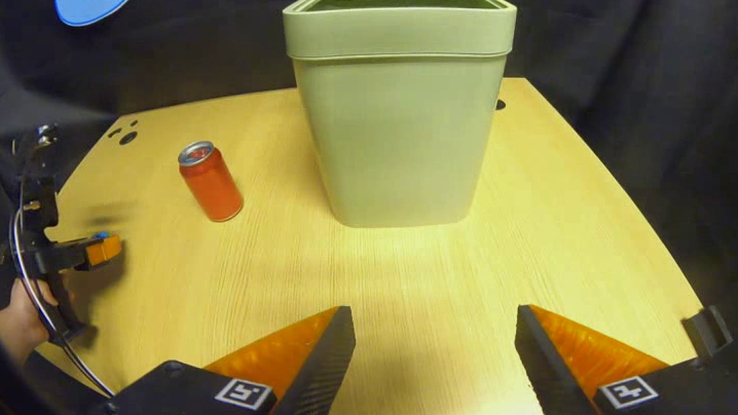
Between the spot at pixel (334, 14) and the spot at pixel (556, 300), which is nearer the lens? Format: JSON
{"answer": "spot at pixel (334, 14)"}
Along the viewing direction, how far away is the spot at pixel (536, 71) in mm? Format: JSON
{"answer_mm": 631}
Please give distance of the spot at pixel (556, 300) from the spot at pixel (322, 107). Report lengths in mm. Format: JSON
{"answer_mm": 335}
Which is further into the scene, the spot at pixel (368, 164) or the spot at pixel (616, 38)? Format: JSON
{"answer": "spot at pixel (616, 38)"}
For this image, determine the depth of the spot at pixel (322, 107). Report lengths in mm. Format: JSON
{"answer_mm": 287}
